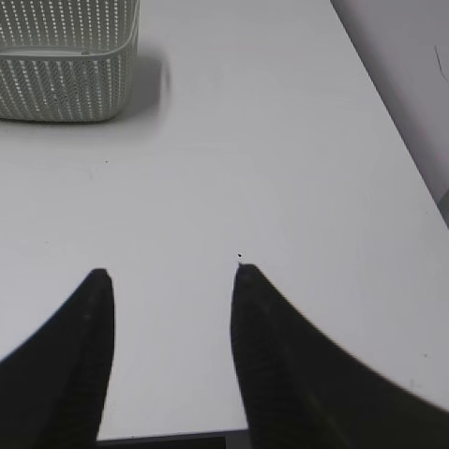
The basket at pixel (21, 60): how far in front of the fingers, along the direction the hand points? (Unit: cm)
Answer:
33.2 centimeters
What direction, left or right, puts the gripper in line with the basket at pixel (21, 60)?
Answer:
left
